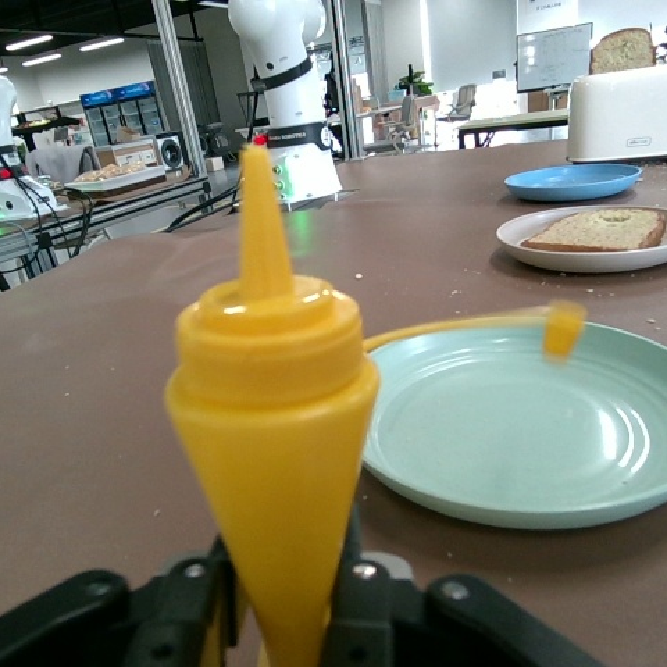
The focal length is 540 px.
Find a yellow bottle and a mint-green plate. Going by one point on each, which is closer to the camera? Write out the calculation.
Yellow bottle: at (274, 382), depth: about 8.7 cm
Mint-green plate: at (492, 434), depth: about 29.8 cm
Comparison: 8.7 < 29.8
Closer to the camera: yellow bottle
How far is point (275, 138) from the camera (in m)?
1.073
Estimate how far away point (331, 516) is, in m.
0.102
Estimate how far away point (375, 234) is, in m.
0.772
